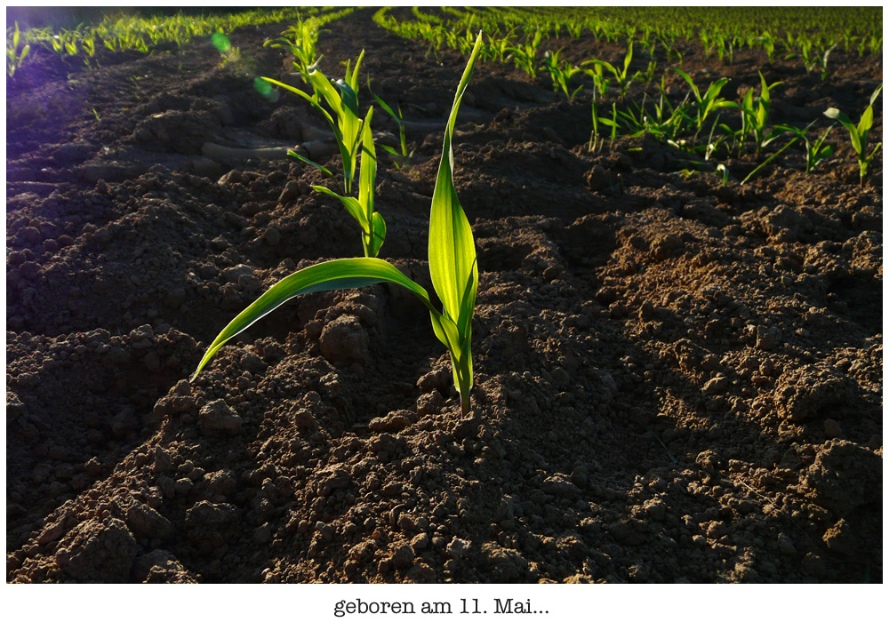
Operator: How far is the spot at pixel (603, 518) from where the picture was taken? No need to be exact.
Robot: The camera is 323 mm from the spot at pixel (603, 518).
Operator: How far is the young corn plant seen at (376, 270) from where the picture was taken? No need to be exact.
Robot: The camera is 303 mm from the young corn plant seen at (376, 270).
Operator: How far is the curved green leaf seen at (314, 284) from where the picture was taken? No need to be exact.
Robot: The camera is 286 mm from the curved green leaf seen at (314, 284).
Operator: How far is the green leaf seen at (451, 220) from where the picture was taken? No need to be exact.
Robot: The camera is 320 mm from the green leaf seen at (451, 220).
